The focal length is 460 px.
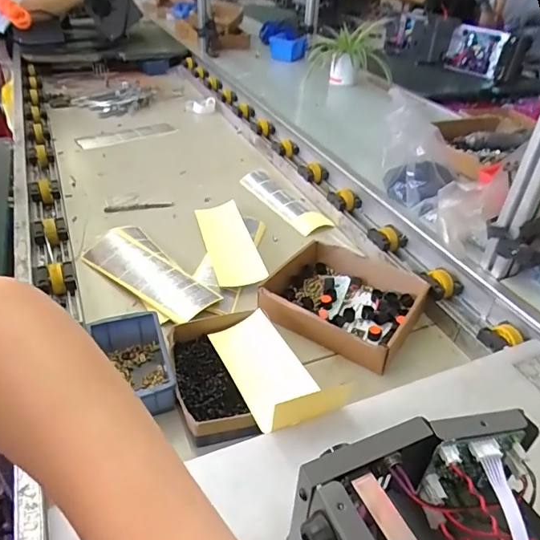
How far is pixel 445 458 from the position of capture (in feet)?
0.953

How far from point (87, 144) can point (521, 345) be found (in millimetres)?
1185

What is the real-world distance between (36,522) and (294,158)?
39.20 inches

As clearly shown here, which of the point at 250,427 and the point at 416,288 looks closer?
the point at 250,427

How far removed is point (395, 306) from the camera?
2.424 ft

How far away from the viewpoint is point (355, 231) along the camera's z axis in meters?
0.893

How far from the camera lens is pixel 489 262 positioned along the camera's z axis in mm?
711

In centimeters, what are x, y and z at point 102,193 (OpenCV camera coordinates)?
(-37.6, -17.1, 103.9)

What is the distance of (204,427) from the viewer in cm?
50.8

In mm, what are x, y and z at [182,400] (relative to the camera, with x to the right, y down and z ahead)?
(-104, 155, 546)

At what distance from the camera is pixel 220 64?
6.143 feet

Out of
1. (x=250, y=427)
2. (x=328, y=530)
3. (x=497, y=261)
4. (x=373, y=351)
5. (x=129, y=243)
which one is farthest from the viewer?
(x=129, y=243)

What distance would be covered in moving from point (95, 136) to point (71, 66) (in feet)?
1.745

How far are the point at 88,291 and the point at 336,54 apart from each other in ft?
3.874

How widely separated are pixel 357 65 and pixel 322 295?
1.091m

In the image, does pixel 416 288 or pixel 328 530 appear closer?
pixel 328 530

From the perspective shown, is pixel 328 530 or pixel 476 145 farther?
pixel 476 145

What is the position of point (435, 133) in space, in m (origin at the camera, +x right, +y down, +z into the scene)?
(0.306, -0.252, 0.858)

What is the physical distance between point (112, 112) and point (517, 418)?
145.3cm

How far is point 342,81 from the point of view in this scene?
1615 millimetres

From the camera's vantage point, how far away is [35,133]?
115.1 centimetres

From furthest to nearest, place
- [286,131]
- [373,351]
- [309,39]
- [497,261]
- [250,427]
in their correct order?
[309,39]
[286,131]
[497,261]
[373,351]
[250,427]

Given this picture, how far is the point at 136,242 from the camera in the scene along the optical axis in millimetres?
831
